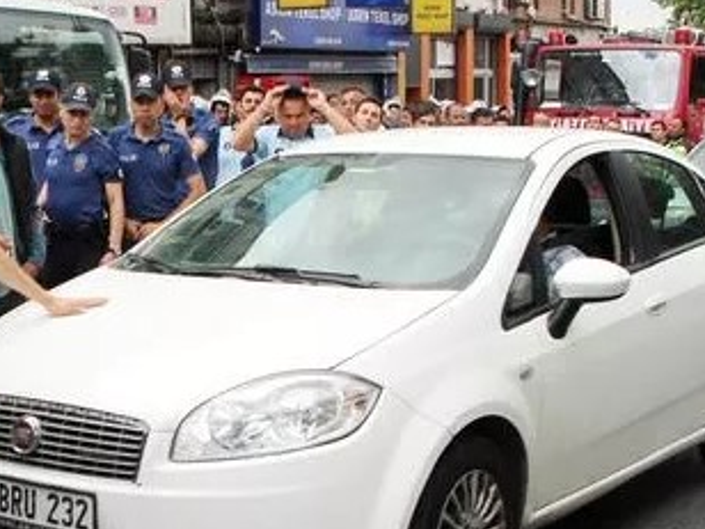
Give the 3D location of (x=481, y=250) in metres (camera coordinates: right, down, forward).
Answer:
(0.41, -0.04, 5.16)

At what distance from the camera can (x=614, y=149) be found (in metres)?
6.16

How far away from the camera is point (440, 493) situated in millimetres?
4505

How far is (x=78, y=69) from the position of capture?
11.4 meters

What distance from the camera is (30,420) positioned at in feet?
14.1

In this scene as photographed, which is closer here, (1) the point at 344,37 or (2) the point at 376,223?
(2) the point at 376,223

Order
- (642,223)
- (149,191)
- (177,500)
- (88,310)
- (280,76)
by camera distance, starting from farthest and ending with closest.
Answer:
1. (280,76)
2. (149,191)
3. (642,223)
4. (88,310)
5. (177,500)

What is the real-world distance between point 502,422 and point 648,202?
67.4 inches

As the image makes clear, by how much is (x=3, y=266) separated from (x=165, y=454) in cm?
93

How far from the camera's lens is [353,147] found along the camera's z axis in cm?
599

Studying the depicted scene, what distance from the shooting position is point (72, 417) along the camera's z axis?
13.9 feet

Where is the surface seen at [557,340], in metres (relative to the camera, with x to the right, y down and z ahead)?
(0.66, 0.25, 5.20)

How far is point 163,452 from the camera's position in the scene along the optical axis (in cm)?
415

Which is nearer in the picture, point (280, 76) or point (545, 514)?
point (545, 514)

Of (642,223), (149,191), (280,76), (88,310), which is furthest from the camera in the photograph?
(280,76)

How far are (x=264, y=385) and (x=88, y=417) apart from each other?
0.49 meters

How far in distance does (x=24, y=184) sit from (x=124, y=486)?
303 centimetres

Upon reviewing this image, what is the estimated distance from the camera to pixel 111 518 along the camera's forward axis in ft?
13.6

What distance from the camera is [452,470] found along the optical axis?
4569mm

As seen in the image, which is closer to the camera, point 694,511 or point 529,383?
point 529,383

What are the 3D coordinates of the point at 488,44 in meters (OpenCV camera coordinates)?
(3.56, -5.80, 42.47)

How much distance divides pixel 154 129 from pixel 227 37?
18.3 metres

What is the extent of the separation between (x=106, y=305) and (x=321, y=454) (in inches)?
42.9
